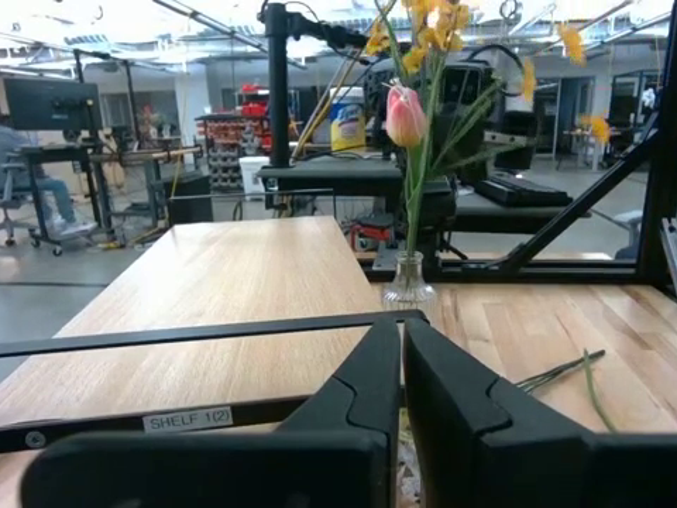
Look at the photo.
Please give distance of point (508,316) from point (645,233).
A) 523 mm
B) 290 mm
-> B) 290 mm
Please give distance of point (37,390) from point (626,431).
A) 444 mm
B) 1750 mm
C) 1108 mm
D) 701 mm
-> A) 444 mm
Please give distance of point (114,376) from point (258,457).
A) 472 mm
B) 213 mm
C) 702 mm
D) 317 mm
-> B) 213 mm
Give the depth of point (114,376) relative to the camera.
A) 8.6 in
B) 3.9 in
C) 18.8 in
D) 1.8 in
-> A) 8.6 in
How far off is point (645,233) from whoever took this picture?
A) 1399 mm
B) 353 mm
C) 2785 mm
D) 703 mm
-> D) 703 mm
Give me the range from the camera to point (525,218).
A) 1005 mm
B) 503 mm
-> A) 1005 mm
